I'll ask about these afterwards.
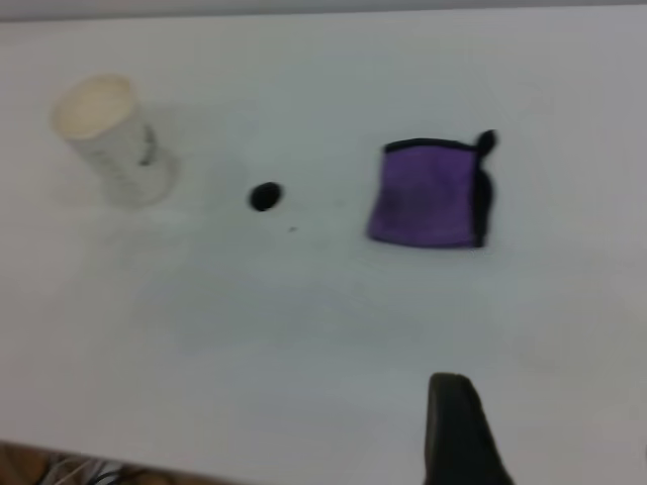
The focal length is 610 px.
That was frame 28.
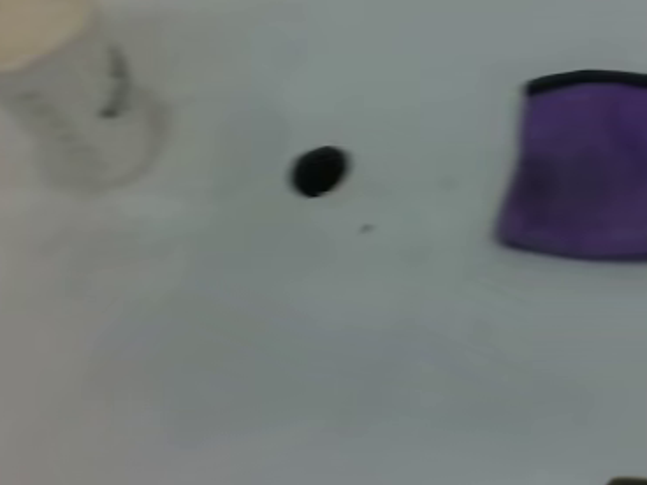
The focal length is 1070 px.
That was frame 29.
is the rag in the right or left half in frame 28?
right
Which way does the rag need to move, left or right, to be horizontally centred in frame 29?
left
